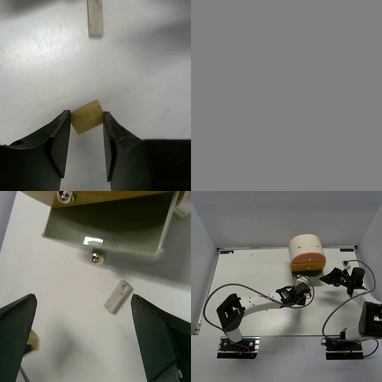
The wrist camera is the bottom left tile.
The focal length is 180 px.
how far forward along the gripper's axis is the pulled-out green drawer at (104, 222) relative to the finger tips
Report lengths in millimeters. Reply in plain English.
In the pointing direction, the distance still to close between the jaws and the pulled-out green drawer at (104, 222) is 106 millimeters.
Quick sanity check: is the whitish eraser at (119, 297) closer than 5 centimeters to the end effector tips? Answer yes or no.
no
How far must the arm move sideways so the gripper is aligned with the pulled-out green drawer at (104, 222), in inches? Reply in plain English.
To line the gripper up with the pulled-out green drawer at (104, 222), it needs to move 0.9 inches right.
